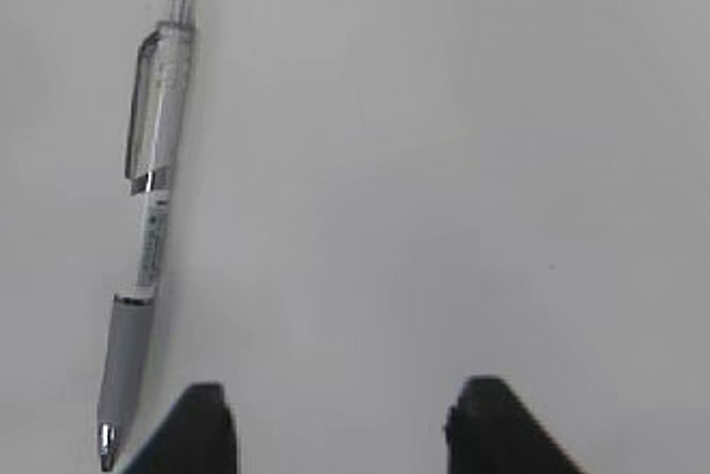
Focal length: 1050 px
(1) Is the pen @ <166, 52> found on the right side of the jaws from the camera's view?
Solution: no
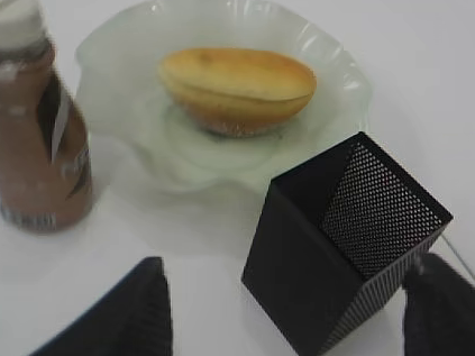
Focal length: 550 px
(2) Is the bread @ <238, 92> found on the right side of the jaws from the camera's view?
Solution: no
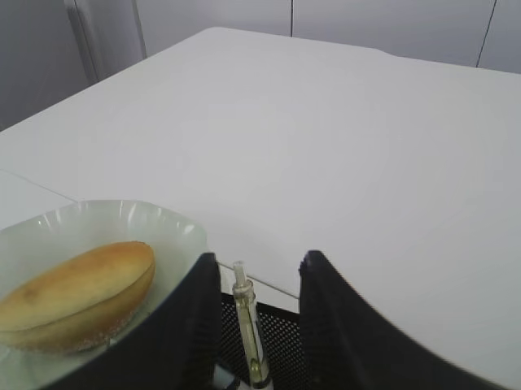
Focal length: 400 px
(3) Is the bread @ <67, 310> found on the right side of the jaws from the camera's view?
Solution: no
